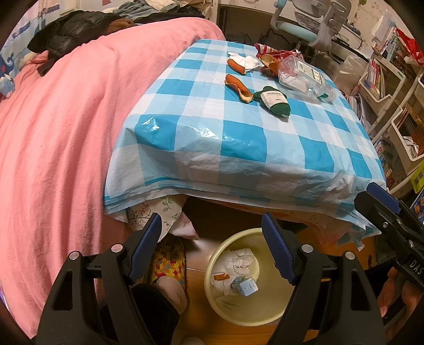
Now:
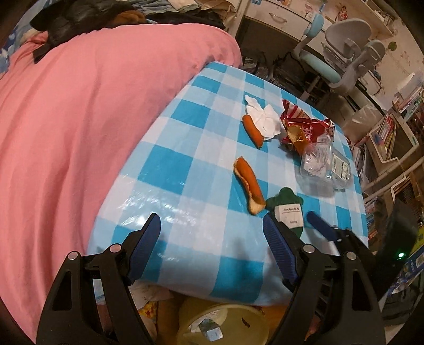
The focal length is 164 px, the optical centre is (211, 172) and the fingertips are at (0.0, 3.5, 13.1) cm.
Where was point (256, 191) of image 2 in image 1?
[244, 88]
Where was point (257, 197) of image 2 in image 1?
[245, 91]
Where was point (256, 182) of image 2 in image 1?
[243, 85]
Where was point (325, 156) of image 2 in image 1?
[294, 65]
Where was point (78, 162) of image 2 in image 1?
[112, 91]
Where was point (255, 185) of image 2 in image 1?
[242, 86]
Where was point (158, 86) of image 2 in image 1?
[162, 54]
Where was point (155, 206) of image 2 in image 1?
[171, 102]
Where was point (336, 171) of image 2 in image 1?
[307, 73]
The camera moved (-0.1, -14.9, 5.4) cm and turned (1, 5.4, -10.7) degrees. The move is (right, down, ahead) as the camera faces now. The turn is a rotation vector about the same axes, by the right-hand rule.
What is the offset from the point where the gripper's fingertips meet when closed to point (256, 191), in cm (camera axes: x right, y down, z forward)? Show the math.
In image 1: (244, 88)
Lens distortion: too large to triangulate
Estimated depth ≈ 19.6 cm
Right of the camera ≈ 5.6 cm
Down from the camera ≈ 2.3 cm
Offset = (right, down, depth) - fingertips = (5.6, 2.3, 19.6) - (0.0, 3.5, 13.1) = (5.6, -1.2, 6.5) cm
Between the fingers? no
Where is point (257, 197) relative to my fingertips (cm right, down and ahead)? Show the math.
In image 1: (245, 91)
Lens distortion: too large to triangulate
Estimated depth ≈ 19.4 cm
Right of the camera ≈ 5.7 cm
Down from the camera ≈ 3.0 cm
Offset = (right, down, depth) - fingertips = (5.7, 3.0, 19.4) - (0.0, 3.5, 13.1) = (5.7, -0.5, 6.3) cm
Between the fingers? no
